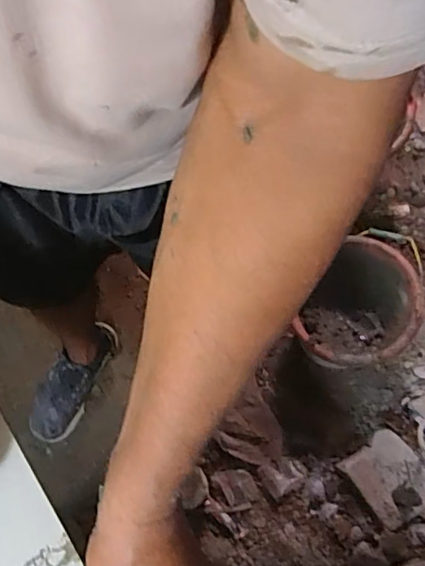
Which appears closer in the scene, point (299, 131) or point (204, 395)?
point (299, 131)

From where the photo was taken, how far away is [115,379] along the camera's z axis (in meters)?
1.218

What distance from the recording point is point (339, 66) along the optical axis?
0.220m

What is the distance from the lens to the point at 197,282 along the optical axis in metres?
0.282

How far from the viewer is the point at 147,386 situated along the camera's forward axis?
0.311 m

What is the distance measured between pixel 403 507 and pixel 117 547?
959 millimetres

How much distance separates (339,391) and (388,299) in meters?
0.235

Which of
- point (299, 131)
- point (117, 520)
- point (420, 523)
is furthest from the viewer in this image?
point (420, 523)

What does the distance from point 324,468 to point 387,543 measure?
0.197m

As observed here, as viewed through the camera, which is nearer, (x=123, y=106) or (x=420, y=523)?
(x=123, y=106)

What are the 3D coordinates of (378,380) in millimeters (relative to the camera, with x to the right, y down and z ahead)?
(386, 230, 1253)

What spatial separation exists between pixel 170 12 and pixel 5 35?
6.6 cm

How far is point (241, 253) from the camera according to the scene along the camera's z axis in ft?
0.878

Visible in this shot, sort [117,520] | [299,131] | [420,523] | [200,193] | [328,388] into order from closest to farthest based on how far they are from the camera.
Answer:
1. [299,131]
2. [200,193]
3. [117,520]
4. [420,523]
5. [328,388]

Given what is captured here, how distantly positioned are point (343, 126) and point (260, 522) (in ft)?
3.501

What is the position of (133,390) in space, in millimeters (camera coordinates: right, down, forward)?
(-50, 68, 331)

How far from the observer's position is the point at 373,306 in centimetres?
125.6

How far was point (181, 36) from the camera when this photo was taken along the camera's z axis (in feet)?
0.730

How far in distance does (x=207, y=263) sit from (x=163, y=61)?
92 millimetres

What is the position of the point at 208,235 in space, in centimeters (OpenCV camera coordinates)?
(-0.2, -2.3, 27.8)

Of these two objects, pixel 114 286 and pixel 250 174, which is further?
pixel 114 286

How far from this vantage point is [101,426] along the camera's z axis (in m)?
1.183

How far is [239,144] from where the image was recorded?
10.55 inches
